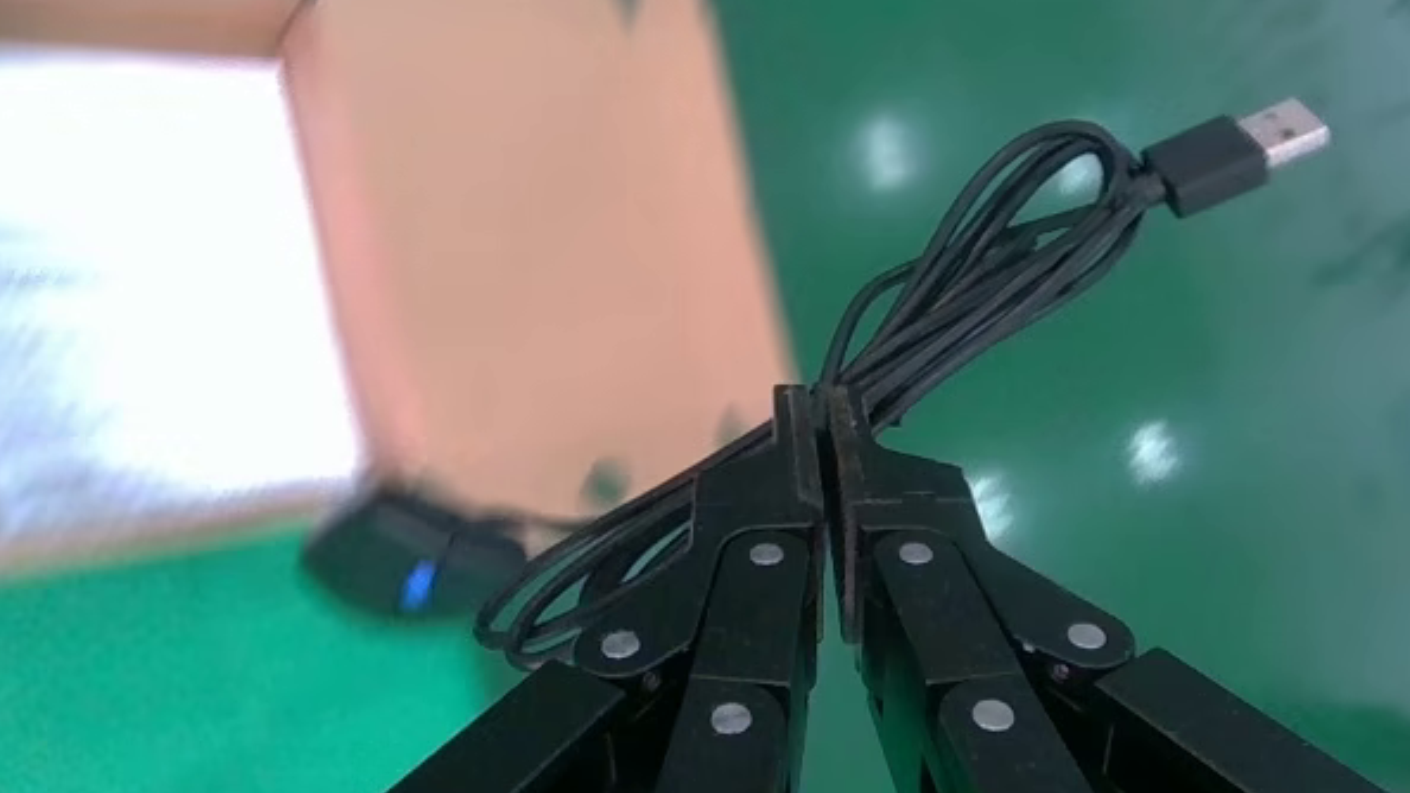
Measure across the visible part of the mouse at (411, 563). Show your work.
Physical span ≈ 6.0 cm
Edge pixels: (394, 619), (431, 499)
Span in the image = √((431 − 394)² + (619 − 499)²) = 126 px
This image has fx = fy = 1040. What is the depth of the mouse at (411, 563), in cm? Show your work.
Depth = focal length × physical span / span in the image = 1040 × 6.0 / 126 = 49.5 cm
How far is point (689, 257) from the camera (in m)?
0.618
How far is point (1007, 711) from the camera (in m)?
0.089
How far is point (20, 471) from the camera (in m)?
0.419
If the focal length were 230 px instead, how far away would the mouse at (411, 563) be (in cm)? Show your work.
Depth = focal length × physical span / span in the image = 230 × 6.0 / 126 = 11.0 cm
